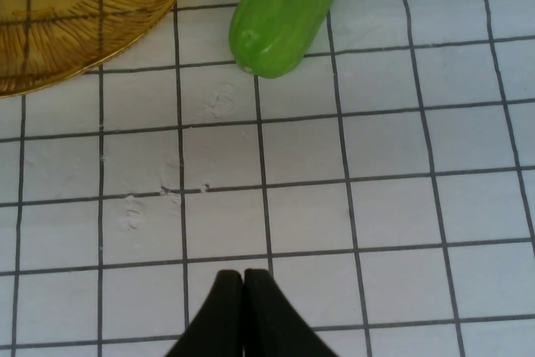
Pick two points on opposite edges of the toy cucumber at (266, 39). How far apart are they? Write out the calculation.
Physical size ≈ 4.9 cm
Edge pixels: (229, 39), (313, 39)
Size in the image = 313 − 229 = 84 px
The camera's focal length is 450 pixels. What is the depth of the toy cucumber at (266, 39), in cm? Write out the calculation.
Depth = focal length × physical size / size in the image = 450 × 4.9 / 84 = 26.2 cm
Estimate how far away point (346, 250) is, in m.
0.255
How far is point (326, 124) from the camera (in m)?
0.271
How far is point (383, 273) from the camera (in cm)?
25.2
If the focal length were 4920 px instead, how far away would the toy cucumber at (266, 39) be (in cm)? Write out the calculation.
Depth = focal length × physical size / size in the image = 4920 × 4.9 / 84 = 287.0 cm
